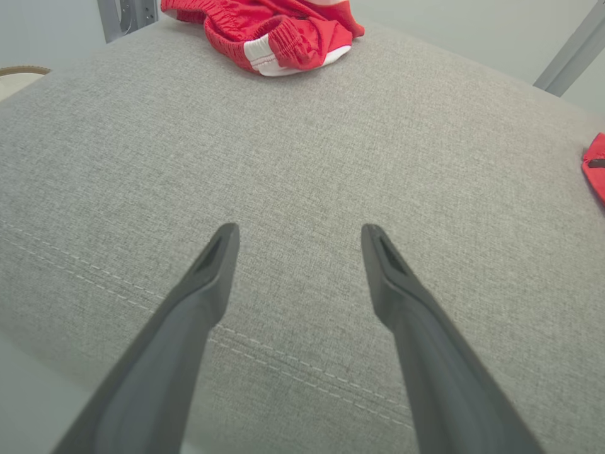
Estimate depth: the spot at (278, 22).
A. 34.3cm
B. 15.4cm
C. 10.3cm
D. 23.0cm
D
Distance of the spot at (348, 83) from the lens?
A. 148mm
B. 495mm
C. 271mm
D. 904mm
C
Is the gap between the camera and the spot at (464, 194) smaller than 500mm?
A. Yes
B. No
A
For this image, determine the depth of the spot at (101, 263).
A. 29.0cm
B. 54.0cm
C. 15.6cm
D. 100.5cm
C
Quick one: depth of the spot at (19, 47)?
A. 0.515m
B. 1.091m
A
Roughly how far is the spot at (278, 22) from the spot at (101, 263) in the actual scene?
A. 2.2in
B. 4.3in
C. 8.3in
C
